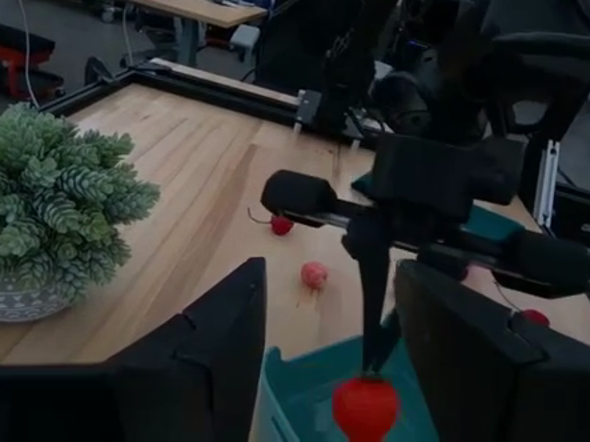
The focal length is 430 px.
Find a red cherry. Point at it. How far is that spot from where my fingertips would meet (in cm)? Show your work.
Where the fingertips would meet: pixel (332, 282), depth ≈ 11.0 cm
Red cherry: pixel (364, 401), depth ≈ 22.6 cm
Forward = object depth - fingertip depth = 22.6 - 11.0 = 11.6 cm
Right of the fingertips ≈ 2.8 cm
Down from the fingertips ≈ 8.3 cm
Straight-line distance = √(forward² + right² + down²) = √(11.6² + 2.8² + 8.3²) = 14.5 cm
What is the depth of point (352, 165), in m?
0.701
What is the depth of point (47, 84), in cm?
267.1
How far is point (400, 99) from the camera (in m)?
0.275
